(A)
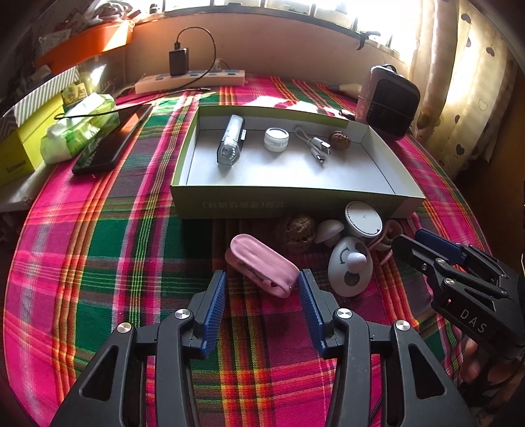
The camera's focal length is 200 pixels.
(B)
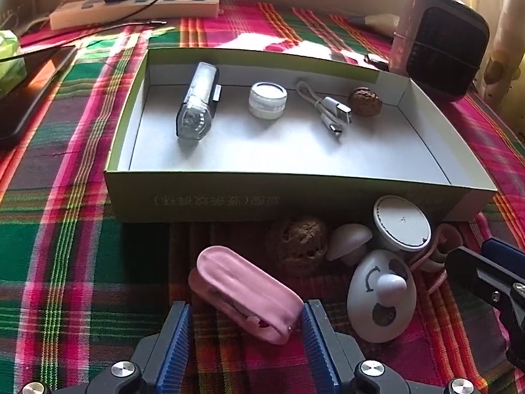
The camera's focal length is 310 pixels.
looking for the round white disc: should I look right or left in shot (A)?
right
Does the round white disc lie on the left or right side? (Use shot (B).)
right
